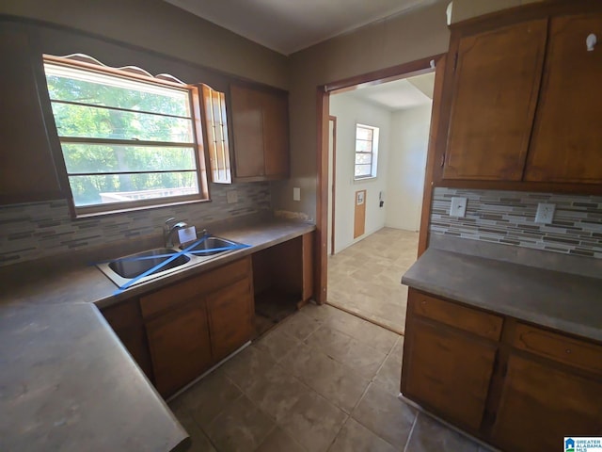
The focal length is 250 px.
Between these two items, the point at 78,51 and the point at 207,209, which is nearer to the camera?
the point at 78,51

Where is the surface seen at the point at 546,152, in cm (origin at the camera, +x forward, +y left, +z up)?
(118, -115, 34)

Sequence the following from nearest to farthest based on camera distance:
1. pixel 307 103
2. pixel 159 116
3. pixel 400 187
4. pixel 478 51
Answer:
pixel 478 51
pixel 159 116
pixel 307 103
pixel 400 187

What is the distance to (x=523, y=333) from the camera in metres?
1.11

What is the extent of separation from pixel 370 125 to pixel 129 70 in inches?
148

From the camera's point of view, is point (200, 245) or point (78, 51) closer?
point (78, 51)

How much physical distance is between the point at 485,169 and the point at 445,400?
1276 mm

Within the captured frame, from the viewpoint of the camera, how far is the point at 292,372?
183 centimetres

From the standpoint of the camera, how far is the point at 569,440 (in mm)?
1100

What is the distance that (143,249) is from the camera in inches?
72.1

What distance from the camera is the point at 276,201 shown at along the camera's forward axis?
108 inches

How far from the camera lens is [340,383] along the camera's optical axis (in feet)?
5.71

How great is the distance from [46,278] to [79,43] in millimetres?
1283

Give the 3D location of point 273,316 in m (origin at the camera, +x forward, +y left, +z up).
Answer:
(2.47, 0.27, -0.88)

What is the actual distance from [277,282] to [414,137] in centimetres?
404

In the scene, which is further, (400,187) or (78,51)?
(400,187)

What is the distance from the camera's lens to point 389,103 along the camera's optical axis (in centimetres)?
441

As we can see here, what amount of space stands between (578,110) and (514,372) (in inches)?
47.0

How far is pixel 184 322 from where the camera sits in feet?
5.20

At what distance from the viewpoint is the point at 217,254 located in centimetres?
175

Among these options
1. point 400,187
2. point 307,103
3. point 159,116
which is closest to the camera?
point 159,116

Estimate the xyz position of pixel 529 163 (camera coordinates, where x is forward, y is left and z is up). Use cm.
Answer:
(123, -110, 30)

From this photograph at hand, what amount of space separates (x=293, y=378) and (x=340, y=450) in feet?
1.73
